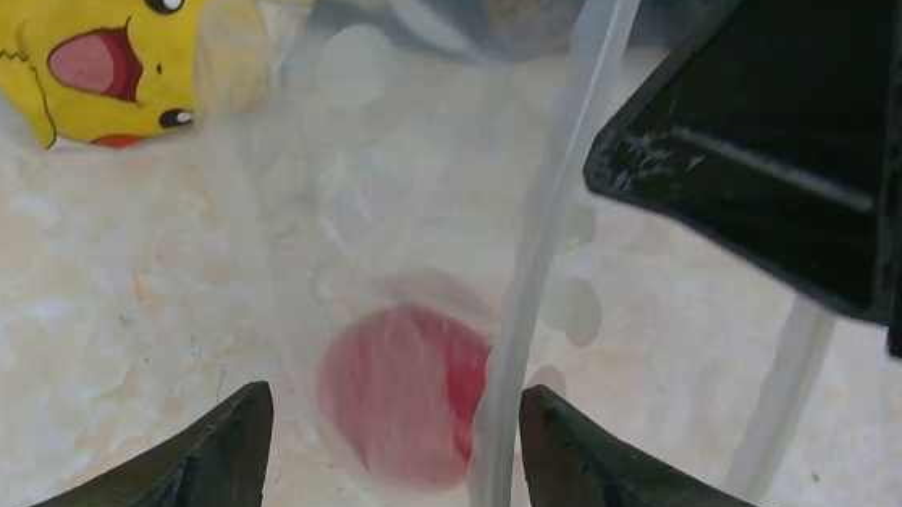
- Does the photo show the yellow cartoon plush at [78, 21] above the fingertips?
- Yes.
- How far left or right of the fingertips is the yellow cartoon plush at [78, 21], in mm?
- 145 mm left, roughly.
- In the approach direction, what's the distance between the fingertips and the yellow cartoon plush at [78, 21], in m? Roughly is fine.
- I'd say 0.20 m.
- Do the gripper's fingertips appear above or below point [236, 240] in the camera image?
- The gripper's fingertips appear below point [236, 240] in the camera image.
